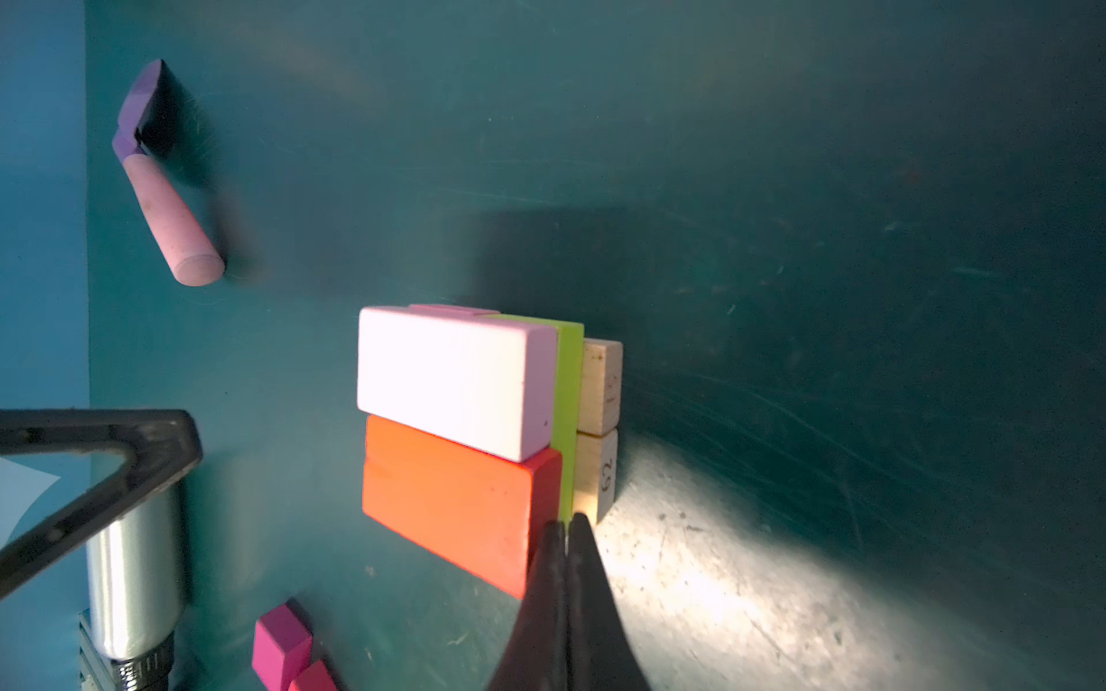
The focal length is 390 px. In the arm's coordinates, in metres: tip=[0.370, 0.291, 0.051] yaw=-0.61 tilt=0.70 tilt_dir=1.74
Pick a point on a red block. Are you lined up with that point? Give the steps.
Red block: at (447, 496)
Going straight down, the gripper lands at: (590, 502)
Error right in the image: about -0.026 m
Error up in the image: about 0.007 m
Image right, in the arm's axes = (cos(yaw), sin(yaw)) = (cos(-0.61), sin(-0.61)) = (0.820, -0.573)
Image up, in the arm's axes = (-sin(yaw), cos(yaw)) = (0.573, 0.820)
Move = error right * image right + error up * image up = -0.026 * (0.820, -0.573) + 0.007 * (0.573, 0.820) = (-0.017, 0.021) m
New position = tip + move = (0.370, 0.291) + (-0.017, 0.021) = (0.353, 0.312) m
Distance to move = sqrt((-0.017)^2 + 0.021^2) = 0.027 m
Lined up (within 0.02 m)? 0.027 >= 0.02, so no
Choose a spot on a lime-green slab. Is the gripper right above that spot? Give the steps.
Lime-green slab: at (568, 384)
Going straight down, the gripper lands at: (590, 502)
Error right in the image: about -0.003 m
Error up in the image: about 0.034 m
Image right, in the arm's axes = (cos(yaw), sin(yaw)) = (cos(-0.61), sin(-0.61)) = (0.820, -0.573)
Image up, in the arm's axes = (-sin(yaw), cos(yaw)) = (0.573, 0.820)
Move = error right * image right + error up * image up = -0.003 * (0.820, -0.573) + 0.034 * (0.573, 0.820) = (0.017, 0.030) m
New position = tip + move = (0.370, 0.291) + (0.017, 0.030) = (0.387, 0.321) m
Distance to move = sqrt(0.017^2 + 0.030^2) = 0.034 m
Lined up (within 0.02 m)? 0.034 >= 0.02, so no
